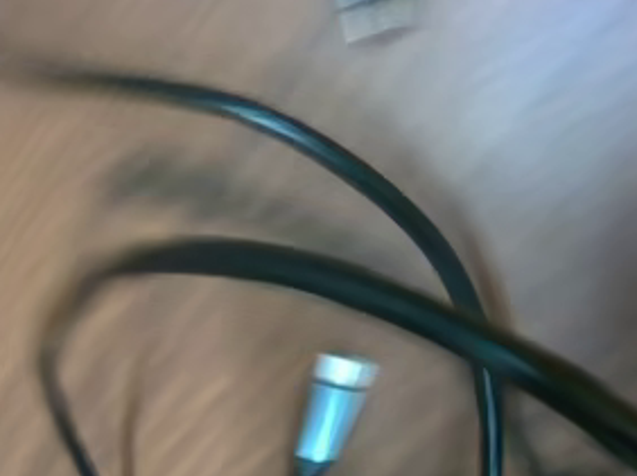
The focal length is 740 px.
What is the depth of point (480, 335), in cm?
16.9
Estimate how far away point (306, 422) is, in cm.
19.6
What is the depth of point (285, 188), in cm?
19.1
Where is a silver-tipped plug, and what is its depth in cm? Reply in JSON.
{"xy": [344, 373], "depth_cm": 18.9}
